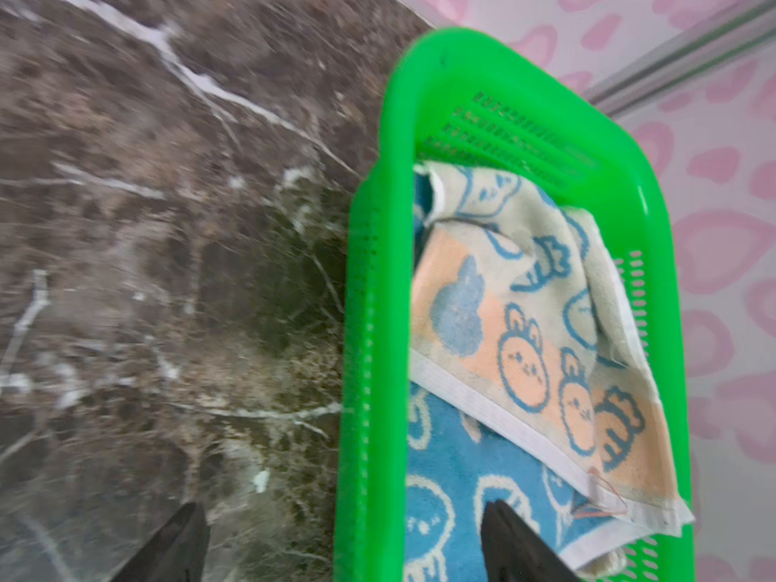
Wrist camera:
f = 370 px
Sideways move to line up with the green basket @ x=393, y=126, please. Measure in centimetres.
right 2.3 centimetres
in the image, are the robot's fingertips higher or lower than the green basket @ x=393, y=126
lower
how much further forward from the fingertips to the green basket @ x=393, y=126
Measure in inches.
4.2 inches
